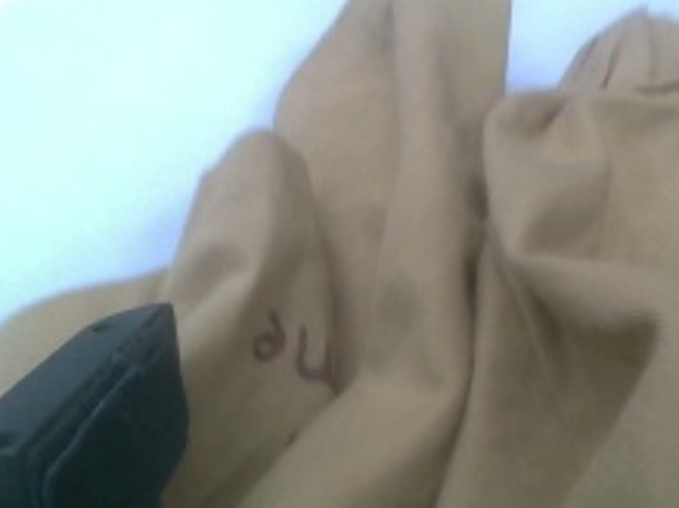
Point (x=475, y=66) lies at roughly 13.2 centimeters from the camera.
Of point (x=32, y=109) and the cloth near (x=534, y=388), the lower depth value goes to the cloth near (x=534, y=388).
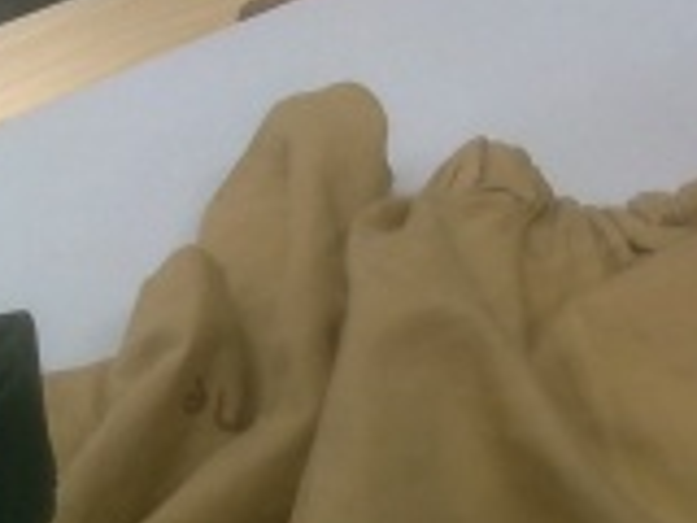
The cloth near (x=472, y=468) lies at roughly 15.1 centimeters from the camera.
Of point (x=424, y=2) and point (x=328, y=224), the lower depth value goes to point (x=328, y=224).
